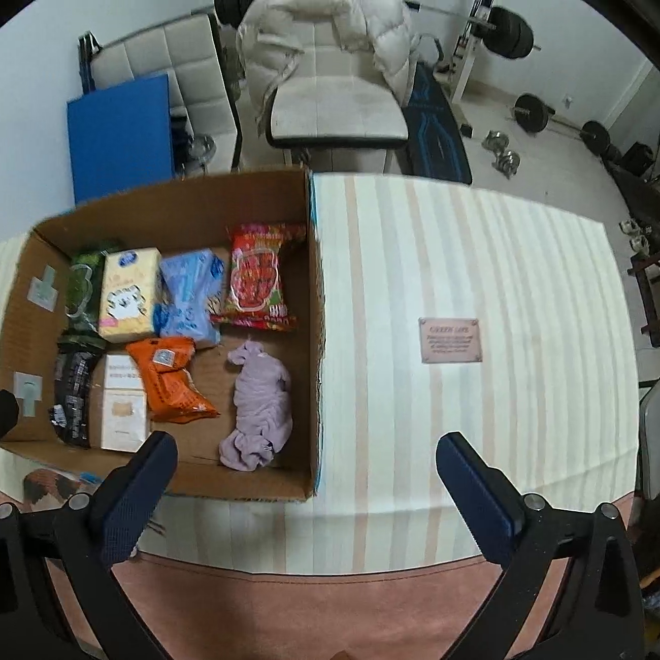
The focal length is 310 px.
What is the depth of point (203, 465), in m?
0.270
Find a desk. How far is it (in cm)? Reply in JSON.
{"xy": [485, 264], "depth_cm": 32.2}
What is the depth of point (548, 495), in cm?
25.8
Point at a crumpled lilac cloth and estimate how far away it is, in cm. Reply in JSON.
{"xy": [259, 411], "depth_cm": 24.7}
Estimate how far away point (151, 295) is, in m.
0.284
